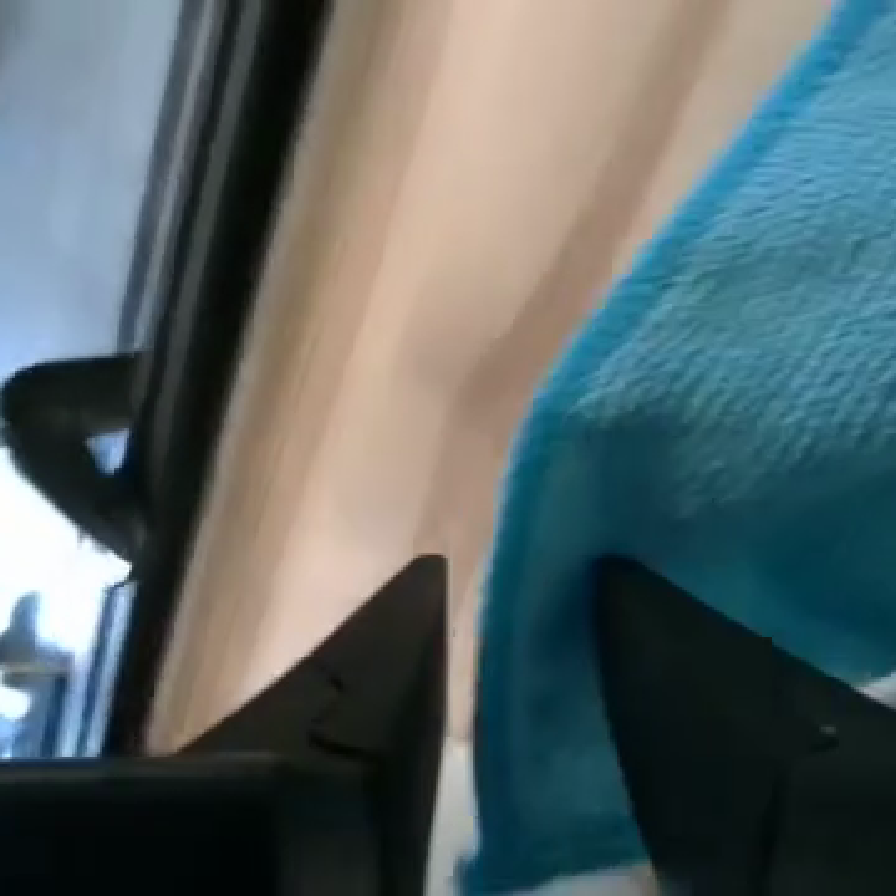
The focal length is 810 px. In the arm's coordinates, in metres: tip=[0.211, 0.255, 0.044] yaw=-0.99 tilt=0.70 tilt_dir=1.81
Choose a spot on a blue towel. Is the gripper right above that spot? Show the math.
Blue towel: at (892, 406)
Where the gripper would land: (533, 595)
Gap right in the image ≈ 0.037 m
Gap up in the image ≈ 0.026 m
Image right, in the arm's axes = (cos(yaw), sin(yaw)) = (cos(-0.99), sin(-0.99)) = (0.549, -0.836)
Image up, in the arm's axes = (-sin(yaw), cos(yaw)) = (0.836, 0.549)
Move = gap right · image right + gap up · image up = 0.037 · (0.549, -0.836) + 0.026 · (0.836, 0.549) = (0.042, -0.017) m
Target = tip + move = (0.211, 0.255) + (0.042, -0.017) = (0.253, 0.238) m
Distance to move = √(0.042² + (-0.017)²) = 0.045 m
Lined up (within 0.02 m)? 0.045 ≥ 0.02, so no
